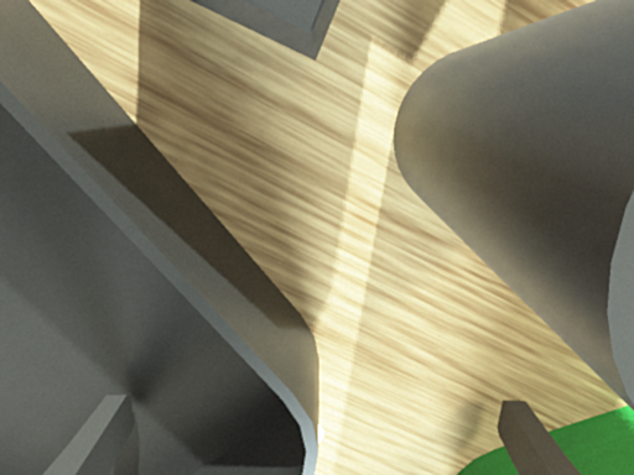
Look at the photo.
Could you estimate how far the cylinder at (540, 170) is from the camera? Tell me briefly. Answer: About 3.2 cm from the camera.
Could you estimate how far pixel (232, 231) is from the camera? Answer in a sentence. Answer: I'd estimate 10.5 cm.
Need to know if pixel (370, 191) is further from the camera than pixel (573, 421). True or false? Answer: False
What distance separates pixel (129, 115) from the cylinder at (540, 170)? Tell me briefly. Answer: Best guess: 9.1 cm.
What's the distance between pixel (370, 191) and pixel (421, 37)? Answer in a sentence. Answer: My estimate is 3.6 cm.
